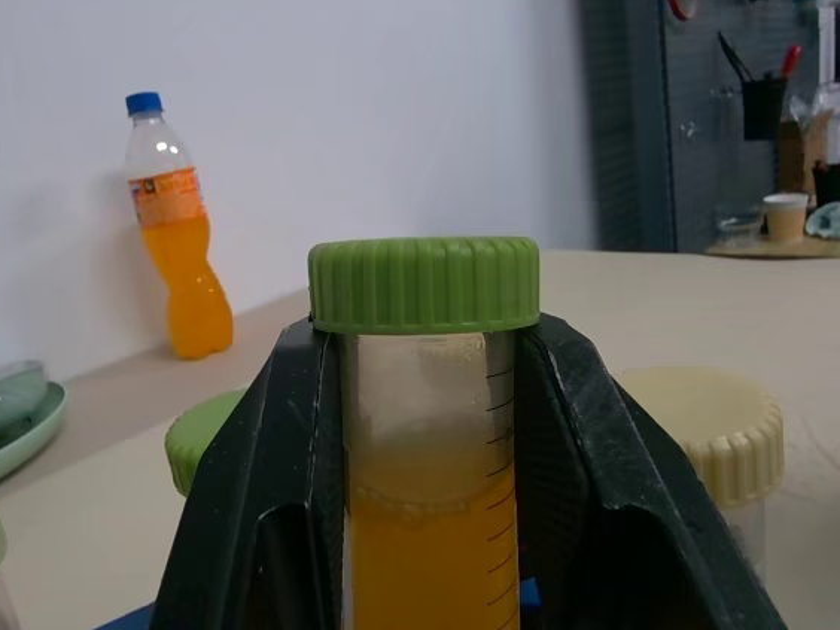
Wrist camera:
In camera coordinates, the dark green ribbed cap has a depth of seven centimetres.
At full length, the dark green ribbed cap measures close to three centimetres.
